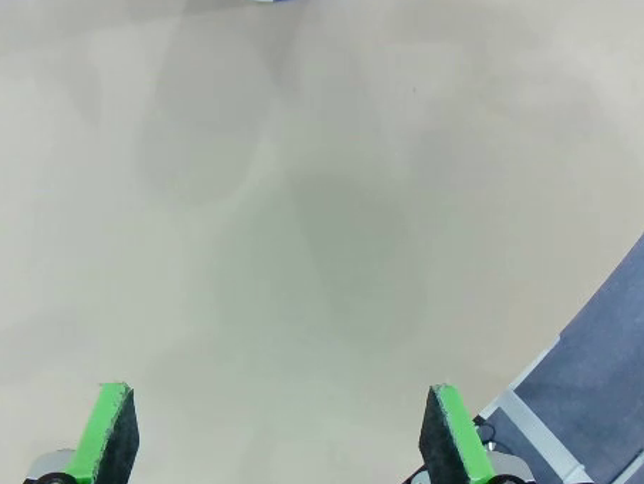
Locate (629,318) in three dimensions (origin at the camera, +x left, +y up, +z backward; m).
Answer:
(-1.037, -0.239, -1.503)

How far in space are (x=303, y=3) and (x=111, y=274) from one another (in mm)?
164

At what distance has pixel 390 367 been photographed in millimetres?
297

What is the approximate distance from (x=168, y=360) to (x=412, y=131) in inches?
7.00

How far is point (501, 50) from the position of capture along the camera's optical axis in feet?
0.848

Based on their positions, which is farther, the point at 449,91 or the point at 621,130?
the point at 621,130

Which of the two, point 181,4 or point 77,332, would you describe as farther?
point 77,332

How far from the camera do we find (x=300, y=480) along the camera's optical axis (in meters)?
0.307

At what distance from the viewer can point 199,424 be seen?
279 mm

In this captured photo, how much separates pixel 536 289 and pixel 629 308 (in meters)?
1.491

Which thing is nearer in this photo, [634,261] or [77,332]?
[77,332]

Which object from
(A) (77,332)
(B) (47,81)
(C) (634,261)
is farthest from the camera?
(C) (634,261)

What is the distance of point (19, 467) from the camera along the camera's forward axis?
0.260m

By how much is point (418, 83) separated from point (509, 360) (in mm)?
187

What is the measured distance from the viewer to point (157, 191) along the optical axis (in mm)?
238

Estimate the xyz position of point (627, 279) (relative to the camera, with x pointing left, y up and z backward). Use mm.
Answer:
(-988, -107, -1454)

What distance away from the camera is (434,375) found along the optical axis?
0.306 m

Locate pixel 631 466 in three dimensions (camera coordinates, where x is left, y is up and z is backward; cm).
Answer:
(-133.8, -91.8, -175.7)

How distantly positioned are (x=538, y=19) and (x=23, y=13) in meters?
0.271

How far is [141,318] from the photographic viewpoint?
0.254 meters

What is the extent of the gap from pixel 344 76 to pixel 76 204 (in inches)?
5.73

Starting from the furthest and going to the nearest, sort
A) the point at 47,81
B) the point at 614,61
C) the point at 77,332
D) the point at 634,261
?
the point at 634,261, the point at 614,61, the point at 77,332, the point at 47,81

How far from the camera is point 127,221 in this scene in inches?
9.39
